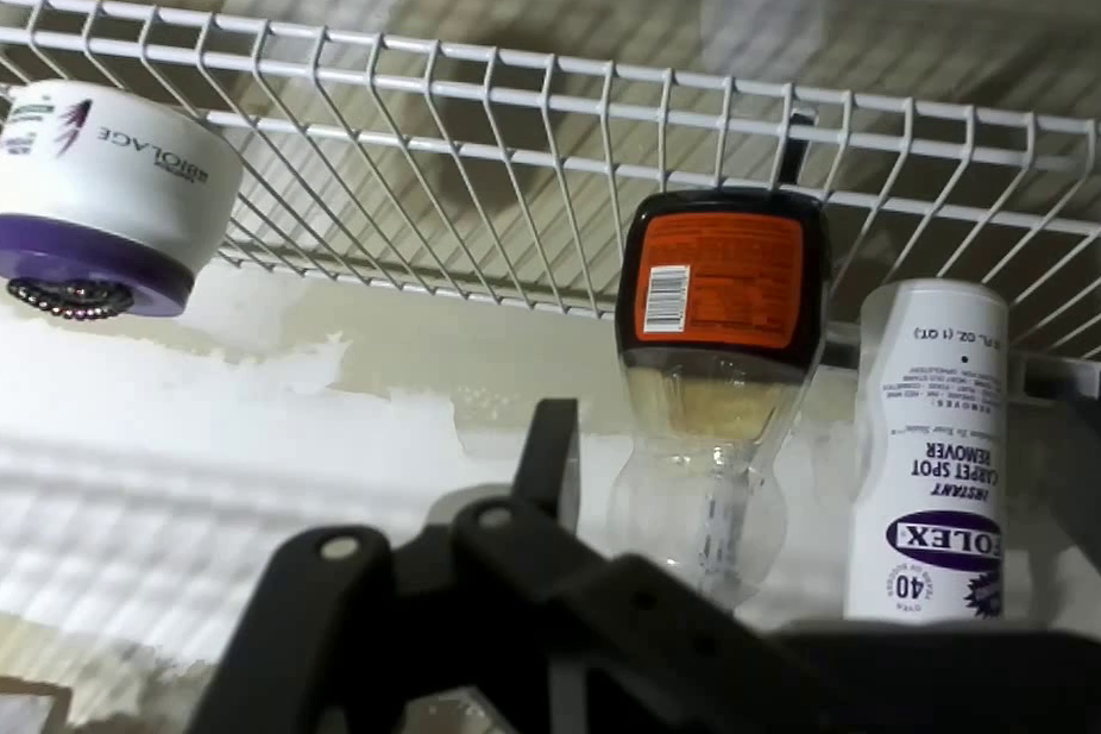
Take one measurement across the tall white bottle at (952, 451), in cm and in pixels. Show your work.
Real size ~ 7.2 cm
Endpoints: (859, 449), (1004, 453)
Size in the image = sqrt((1004 - 859)**2 + (453 - 449)**2) = 145 px
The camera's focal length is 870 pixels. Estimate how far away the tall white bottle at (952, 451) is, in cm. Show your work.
Depth = focal length * real size / size in the image = 870 * 7.2 / 145 = 43.2 cm
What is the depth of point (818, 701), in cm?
7.5
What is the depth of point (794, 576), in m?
0.614
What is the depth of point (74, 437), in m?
0.650
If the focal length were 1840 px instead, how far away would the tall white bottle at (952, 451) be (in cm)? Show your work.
Depth = focal length * real size / size in the image = 1840 * 7.2 / 145 = 91.4 cm
